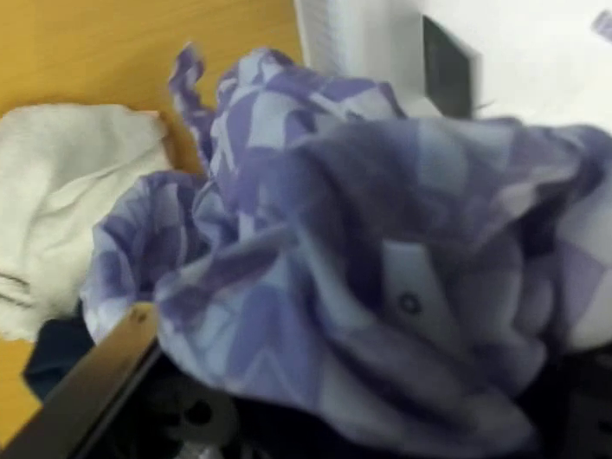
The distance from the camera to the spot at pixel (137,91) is 47.0 cm.
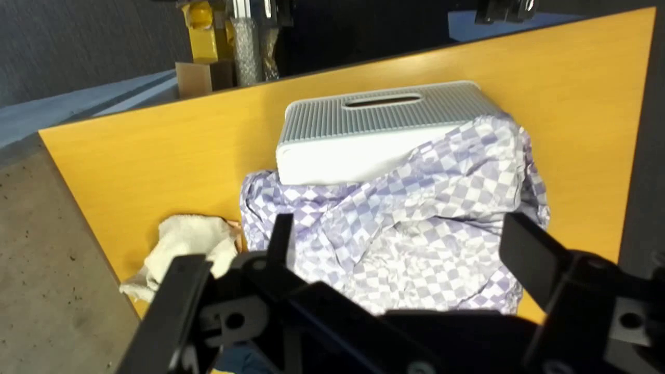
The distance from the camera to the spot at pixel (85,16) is 123.8 cm.
